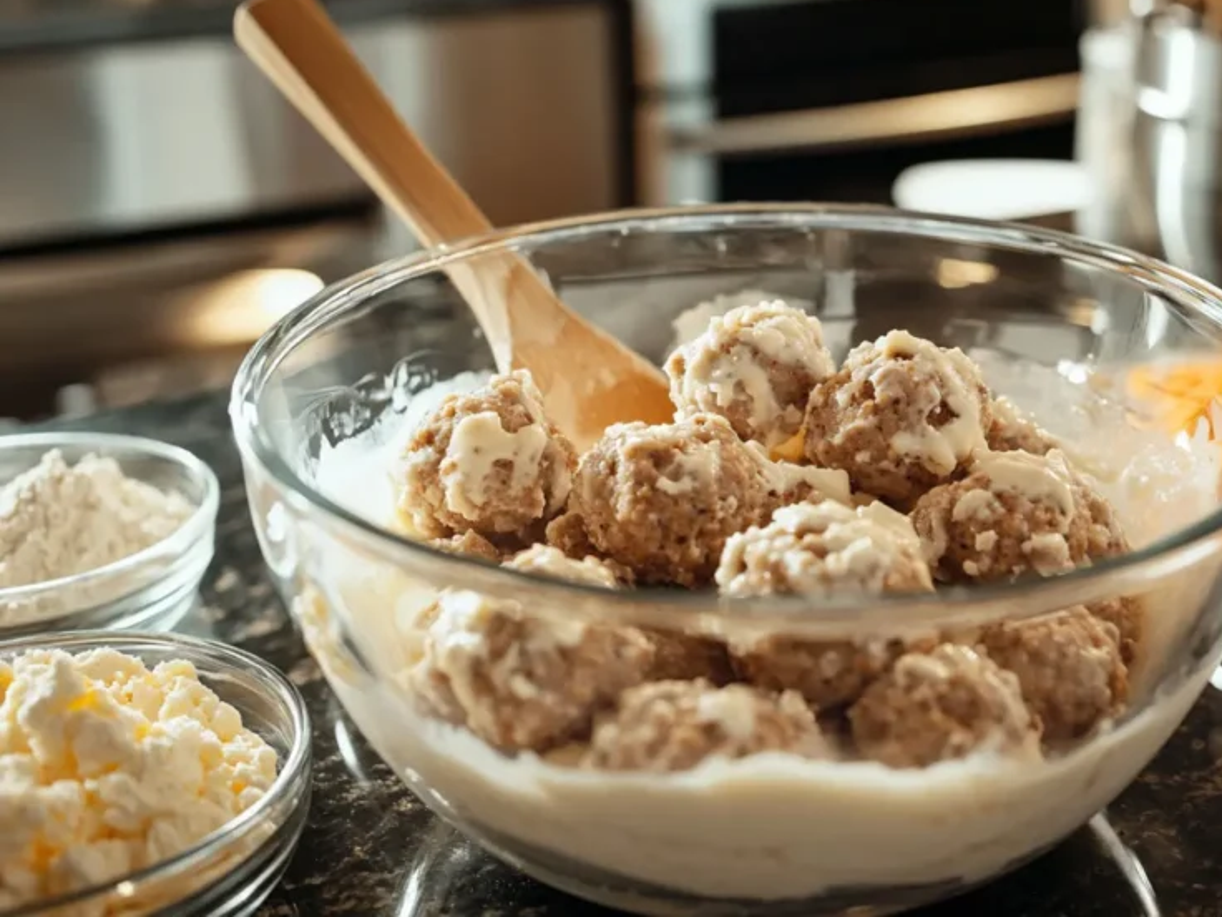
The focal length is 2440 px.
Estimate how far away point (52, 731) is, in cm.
56.4
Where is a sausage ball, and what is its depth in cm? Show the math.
Position in the image: (522, 670)
Edge pixels: (415, 665), (643, 680)
Apparent span = sqrt((643 - 415)^2 + (680 - 665)^2) = 228 px
Actual span ≈ 5.1 cm
Distance = focal length * actual span / apparent span = 2440 * 5.1 / 228 = 54.6 cm
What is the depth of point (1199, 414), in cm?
69.2
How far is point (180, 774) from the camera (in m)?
0.567
